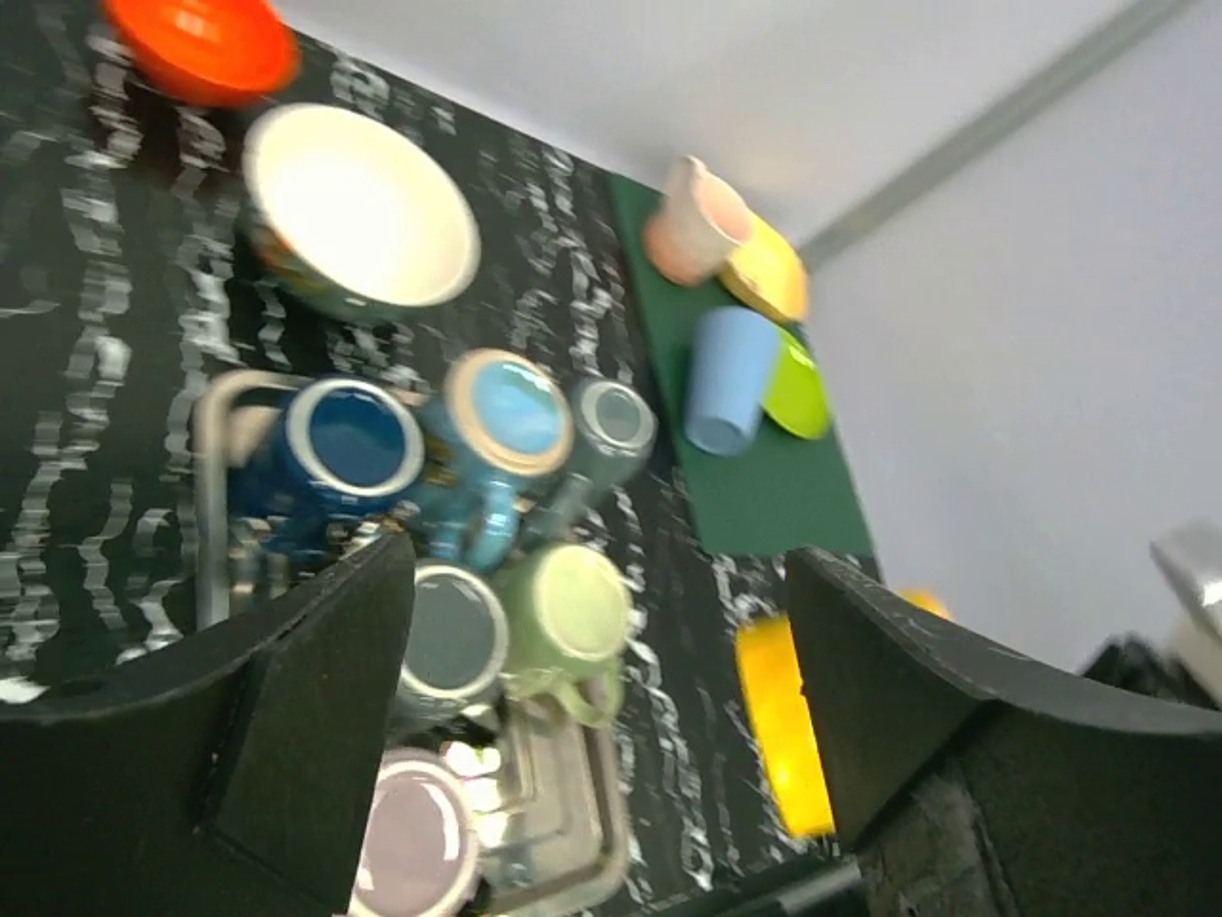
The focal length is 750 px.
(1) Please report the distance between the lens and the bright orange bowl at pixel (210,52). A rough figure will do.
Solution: The range from the camera to the bright orange bowl at pixel (210,52) is 51 centimeters.
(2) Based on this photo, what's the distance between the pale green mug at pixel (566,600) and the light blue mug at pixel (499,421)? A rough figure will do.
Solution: Taking depth into account, the pale green mug at pixel (566,600) and the light blue mug at pixel (499,421) are 11 centimeters apart.
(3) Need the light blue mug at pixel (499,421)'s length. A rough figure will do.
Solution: The real-world length of the light blue mug at pixel (499,421) comes to approximately 13 centimeters.
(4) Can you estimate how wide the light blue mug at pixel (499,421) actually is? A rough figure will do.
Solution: The light blue mug at pixel (499,421) measures 7 centimeters across.
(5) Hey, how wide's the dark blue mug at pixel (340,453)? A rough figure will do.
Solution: The dark blue mug at pixel (340,453) has a width of 7 centimeters.
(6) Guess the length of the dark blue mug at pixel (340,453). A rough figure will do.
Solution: The span of the dark blue mug at pixel (340,453) along its longest direction is 11 centimeters.
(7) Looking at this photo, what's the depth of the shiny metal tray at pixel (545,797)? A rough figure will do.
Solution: The depth of the shiny metal tray at pixel (545,797) is 48 centimeters.
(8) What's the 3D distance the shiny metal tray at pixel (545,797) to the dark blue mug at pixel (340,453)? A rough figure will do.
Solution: Going straight from the shiny metal tray at pixel (545,797) to the dark blue mug at pixel (340,453) covers 26 centimeters.
